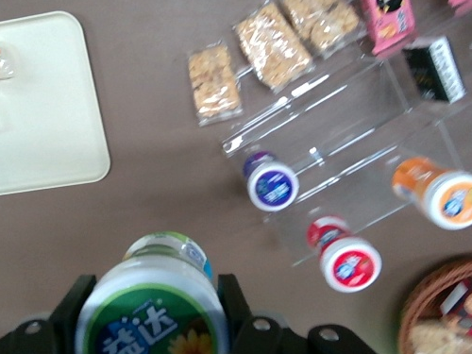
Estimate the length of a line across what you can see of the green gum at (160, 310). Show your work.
Real span ≈ 4.7 cm
Endpoints: (82, 310), (223, 310)
Span in pixels = 223 - 82 = 141 px
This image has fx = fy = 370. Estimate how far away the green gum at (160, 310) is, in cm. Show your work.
Depth = focal length · real span / span in pixels = 370 · 4.7 / 141 = 12.3 cm
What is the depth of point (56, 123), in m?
0.58
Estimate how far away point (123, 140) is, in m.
0.58
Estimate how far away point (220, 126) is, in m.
0.57
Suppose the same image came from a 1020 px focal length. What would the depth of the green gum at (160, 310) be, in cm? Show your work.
Depth = focal length · real span / span in pixels = 1020 · 4.7 / 141 = 34.0 cm
